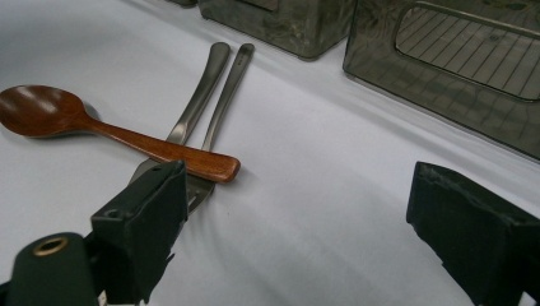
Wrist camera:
**What's the distance to the wooden spoon located at (77,120) from the camera position in m? Leave out the unit.**
0.178

**For this image, is the camera closer to pixel (475,58) or not, when compared with pixel (431,157)? (yes/no)**
No

**How much distance separates the camera from pixel (400,83) in m? Leave out the unit.**
0.184

